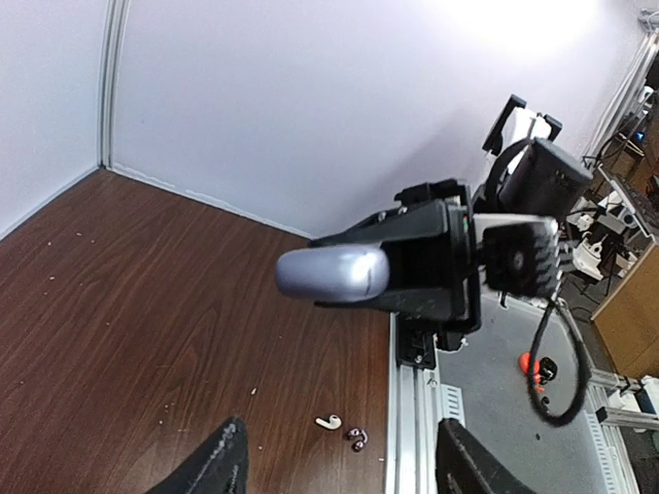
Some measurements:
From the lens, the spot at (354, 424) is about 16.4 inches away.
The segment joining the spot at (58, 201) and the spot at (354, 424) has a length of 26.6 inches.
Of the spot at (373, 433) and the spot at (58, 201), the lower depth value goes to the spot at (373, 433).
The photo places the spot at (637, 212) at a depth of 18.9 inches.
Between the spot at (301, 10) and the spot at (625, 359), the one that lies farther from the camera is the spot at (625, 359).
The spot at (278, 27) appears at a camera distance of 20.8 inches.
